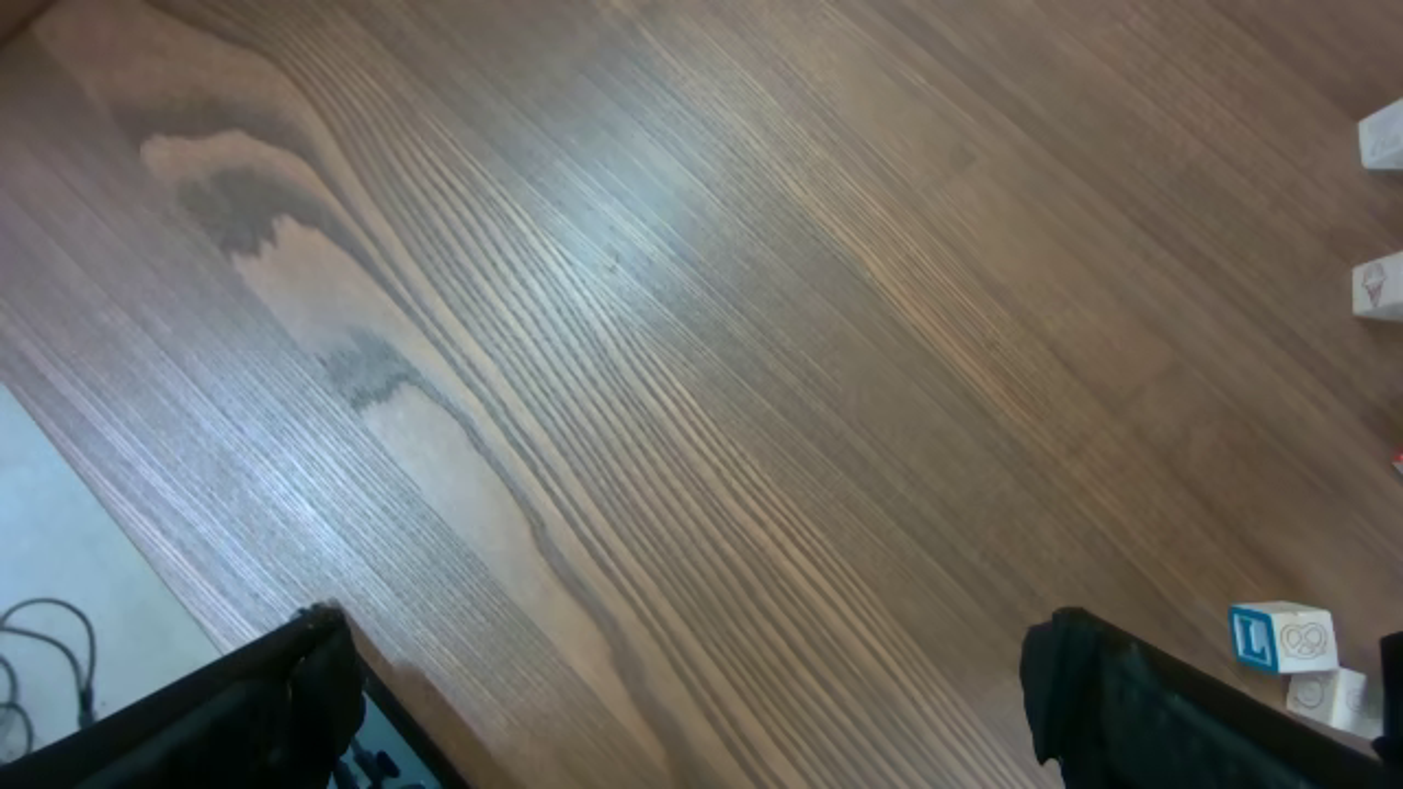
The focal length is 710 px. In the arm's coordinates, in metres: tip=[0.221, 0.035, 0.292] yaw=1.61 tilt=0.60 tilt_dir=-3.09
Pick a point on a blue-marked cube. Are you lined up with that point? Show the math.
Blue-marked cube: pixel (1283, 638)
Spot straight below the gripper: (703, 534)
Error right in the image ≈ 0.295 m
Error up in the image ≈ -0.049 m
Image right, in the arm's axes = (cos(yaw), sin(yaw)) = (cos(1.61), sin(1.61)) = (-0.039, 0.999)
Image up, in the arm's axes = (-sin(yaw), cos(yaw)) = (-0.999, -0.039)
Move = error right * image right + error up * image up = 0.295 * (-0.039, 0.999) + (-0.049) * (-0.999, -0.039) = (0.037, 0.297) m
Goal = tip + move = (0.221, 0.035) + (0.037, 0.297) = (0.258, 0.332) m
Length of the move = sqrt(0.037^2 + 0.297^2) = 0.299 m
Lined up (within 0.02 m)? 0.299 >= 0.02, so no
